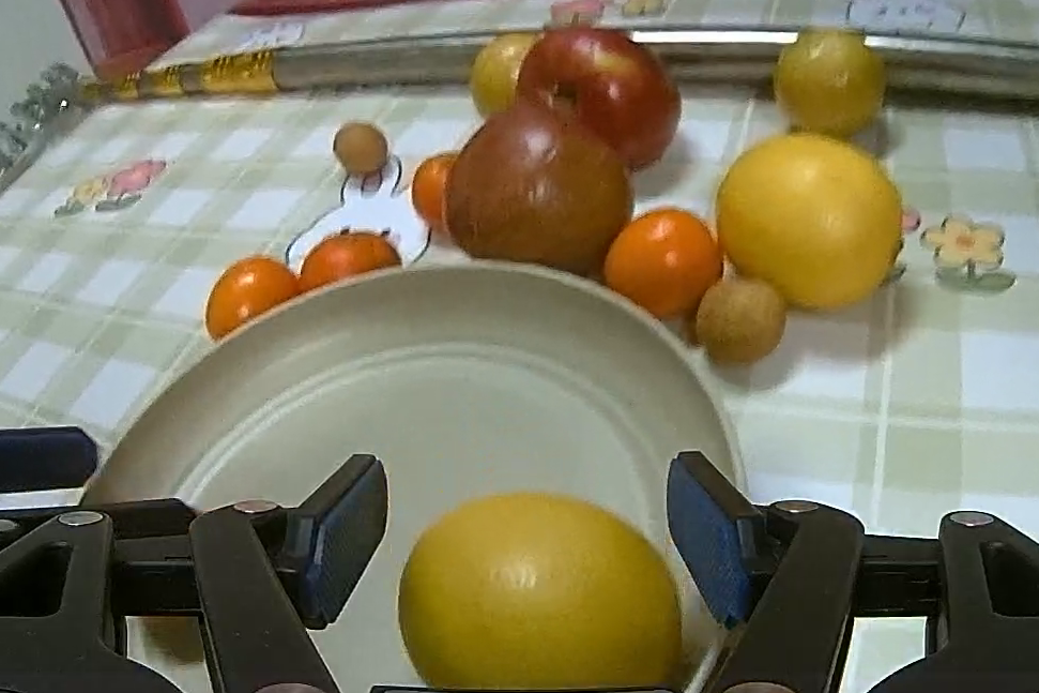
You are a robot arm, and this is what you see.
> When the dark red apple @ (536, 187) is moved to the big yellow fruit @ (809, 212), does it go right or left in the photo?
right
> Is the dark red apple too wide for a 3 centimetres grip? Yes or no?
Yes.
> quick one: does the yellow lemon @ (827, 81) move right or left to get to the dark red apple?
left
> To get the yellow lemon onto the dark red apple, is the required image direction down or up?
down
